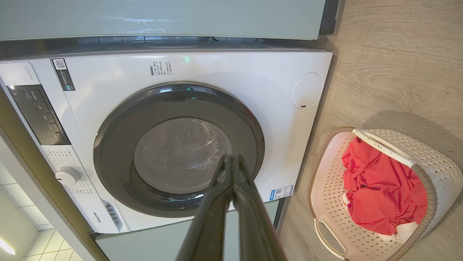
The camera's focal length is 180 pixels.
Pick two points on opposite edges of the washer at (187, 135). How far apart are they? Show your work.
True size ≈ 80.6 cm
Endpoints: (35, 142), (310, 130)
Size in the image = √((310 − 35)² + (142 − 130)²) = 275 px
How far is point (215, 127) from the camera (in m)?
0.53
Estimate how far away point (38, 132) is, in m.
0.42
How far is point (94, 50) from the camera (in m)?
0.39
